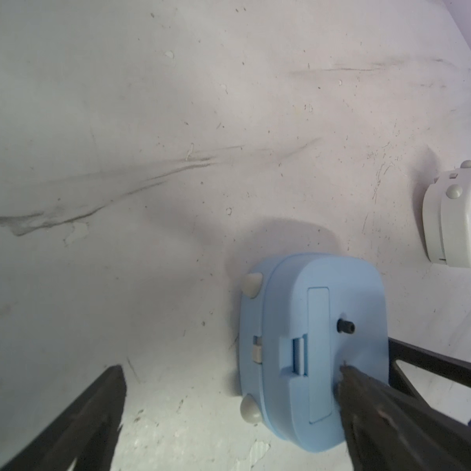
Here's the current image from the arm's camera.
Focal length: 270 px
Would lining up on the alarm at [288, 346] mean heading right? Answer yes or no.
yes
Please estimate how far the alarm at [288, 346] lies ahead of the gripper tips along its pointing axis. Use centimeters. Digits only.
2.5
